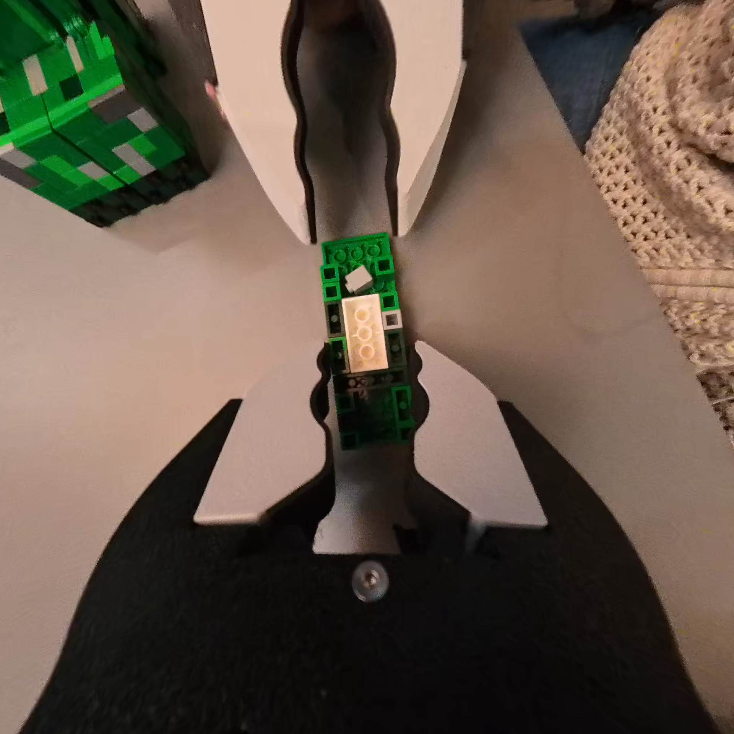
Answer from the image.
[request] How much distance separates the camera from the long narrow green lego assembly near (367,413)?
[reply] 13.3 cm
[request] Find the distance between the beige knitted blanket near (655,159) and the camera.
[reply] 17.5 cm
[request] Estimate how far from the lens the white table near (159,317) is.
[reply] 16.0 cm
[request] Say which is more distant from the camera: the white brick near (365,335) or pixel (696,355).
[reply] Pixel (696,355)
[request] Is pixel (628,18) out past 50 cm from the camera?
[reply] No
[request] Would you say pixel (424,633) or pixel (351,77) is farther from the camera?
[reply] Pixel (351,77)
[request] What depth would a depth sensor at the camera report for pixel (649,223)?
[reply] 18.4 cm
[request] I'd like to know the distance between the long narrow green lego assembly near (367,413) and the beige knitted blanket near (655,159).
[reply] 21.8 cm
